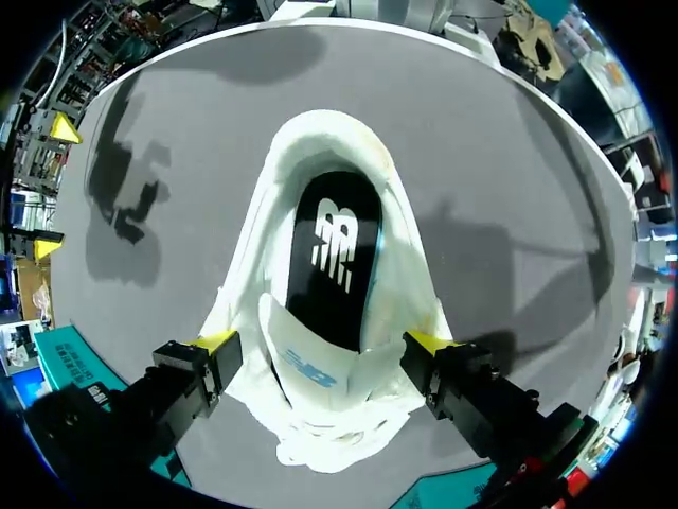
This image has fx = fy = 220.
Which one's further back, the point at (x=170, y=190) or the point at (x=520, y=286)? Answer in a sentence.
The point at (x=170, y=190) is more distant.
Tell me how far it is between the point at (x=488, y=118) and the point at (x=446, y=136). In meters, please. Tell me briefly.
About 0.082 m apart.
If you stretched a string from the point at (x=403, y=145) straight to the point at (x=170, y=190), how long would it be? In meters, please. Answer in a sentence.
It comes to 0.257 m.
